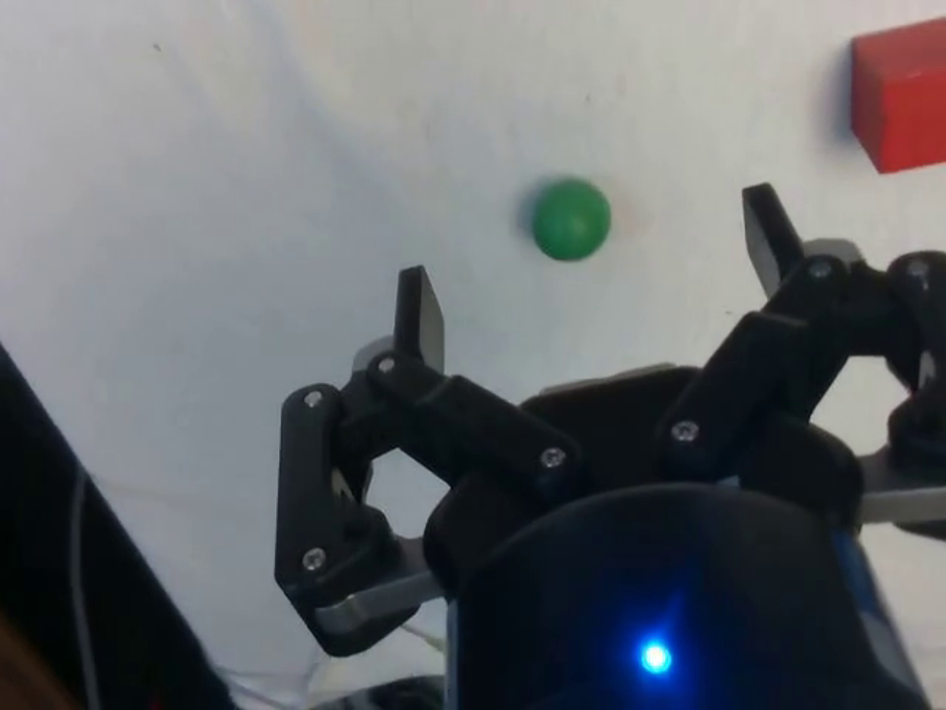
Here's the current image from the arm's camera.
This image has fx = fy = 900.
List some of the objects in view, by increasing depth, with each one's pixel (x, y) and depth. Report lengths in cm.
1. red block: [899, 74]; 39.6 cm
2. green ball: [571, 219]; 45.0 cm

